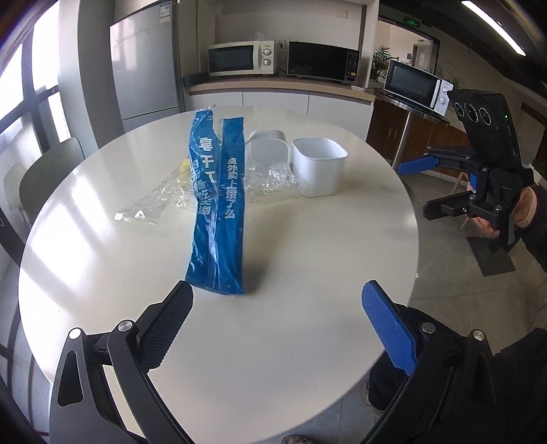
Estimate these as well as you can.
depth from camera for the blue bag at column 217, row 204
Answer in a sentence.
From the look of it, the blue bag at column 217, row 204 is 7.9in from the camera.
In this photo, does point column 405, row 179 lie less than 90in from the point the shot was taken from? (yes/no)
yes
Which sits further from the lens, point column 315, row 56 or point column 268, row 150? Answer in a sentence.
Of point column 268, row 150 and point column 315, row 56, the one with the larger depth is point column 315, row 56.
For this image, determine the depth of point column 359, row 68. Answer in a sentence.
Along the camera's viewing axis, point column 359, row 68 is 39.0in out.
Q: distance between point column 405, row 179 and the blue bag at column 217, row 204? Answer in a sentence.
Measured in 3D, the distance from point column 405, row 179 to the blue bag at column 217, row 204 is 75.7in.
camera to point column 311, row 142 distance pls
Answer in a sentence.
Point column 311, row 142 has a depth from the camera of 10.3in.
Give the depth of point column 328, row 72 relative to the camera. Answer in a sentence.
Along the camera's viewing axis, point column 328, row 72 is 39.9in out.
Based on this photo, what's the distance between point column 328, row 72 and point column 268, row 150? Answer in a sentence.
As the crow flies, point column 328, row 72 to point column 268, row 150 is 46.7in.
